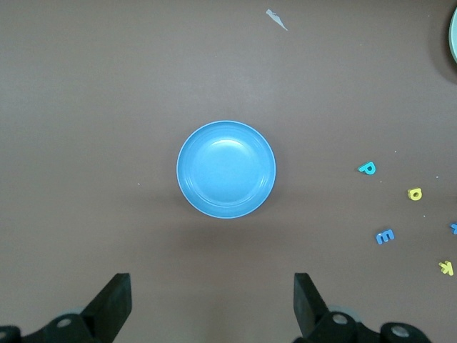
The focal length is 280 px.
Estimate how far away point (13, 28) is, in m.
0.534
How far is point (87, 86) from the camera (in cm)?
55.0
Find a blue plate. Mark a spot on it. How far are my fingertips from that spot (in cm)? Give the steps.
Where the fingertips would meet: at (213, 279), depth ≈ 16.4 cm
Blue plate: at (226, 169), depth ≈ 57.1 cm
Forward = object depth - fingertip depth = 57.1 - 16.4 = 40.7 cm
Right of the fingertips ≈ 0.1 cm
Down from the fingertips ≈ -7.2 cm
Total distance = sqrt(forward^2 + right^2 + down^2) = sqrt(40.7^2 + 0.1^2 + (-7.2)^2) = 41.3 cm
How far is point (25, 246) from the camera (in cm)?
59.8
